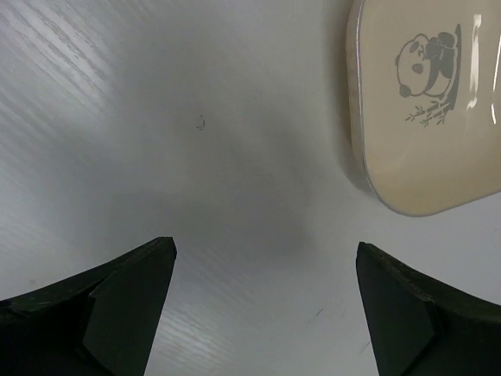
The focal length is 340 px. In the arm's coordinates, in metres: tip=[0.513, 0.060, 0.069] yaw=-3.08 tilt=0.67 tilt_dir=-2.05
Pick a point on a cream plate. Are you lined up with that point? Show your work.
Cream plate: pixel (452, 86)
Going straight down, the gripper lands at: (233, 214)
Gap right in the image ≈ 0.142 m
Gap up in the image ≈ 0.070 m
Image right, in the arm's axes = (cos(yaw), sin(yaw)) = (cos(-3.08), sin(-3.08)) = (-0.998, -0.062)
Image up, in the arm's axes = (-sin(yaw), cos(yaw)) = (0.062, -0.998)
Move = gap right · image right + gap up · image up = 0.142 · (-0.998, -0.062) + 0.070 · (0.062, -0.998) = (-0.137, -0.079) m
Goal = tip + move = (0.513, 0.060) + (-0.137, -0.079) = (0.376, -0.019) m
Distance to move = √((-0.137)² + (-0.079)²) = 0.158 m
Lined up (within 0.02 m)? 0.158 ≥ 0.02, so no
